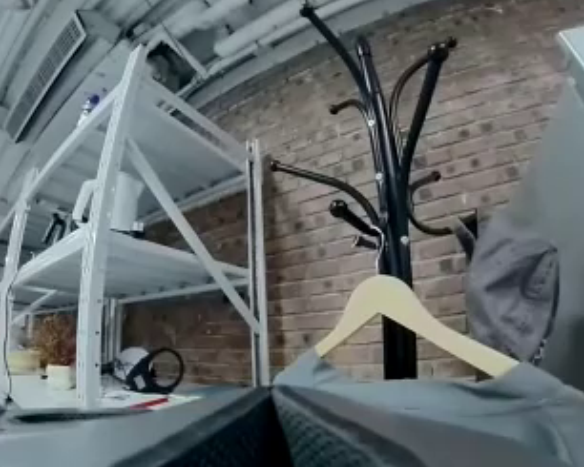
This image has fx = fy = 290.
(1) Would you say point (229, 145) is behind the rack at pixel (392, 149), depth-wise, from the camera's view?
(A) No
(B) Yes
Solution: B
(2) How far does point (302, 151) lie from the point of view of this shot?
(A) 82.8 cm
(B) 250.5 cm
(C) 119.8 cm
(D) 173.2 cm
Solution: C
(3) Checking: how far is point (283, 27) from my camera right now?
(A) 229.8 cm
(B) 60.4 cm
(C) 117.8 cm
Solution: C
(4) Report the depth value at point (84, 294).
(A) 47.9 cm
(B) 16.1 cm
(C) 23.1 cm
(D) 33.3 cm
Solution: A
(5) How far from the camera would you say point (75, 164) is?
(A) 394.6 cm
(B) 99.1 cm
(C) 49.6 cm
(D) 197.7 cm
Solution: B
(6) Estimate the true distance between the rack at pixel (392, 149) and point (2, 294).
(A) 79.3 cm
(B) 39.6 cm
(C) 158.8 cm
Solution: C
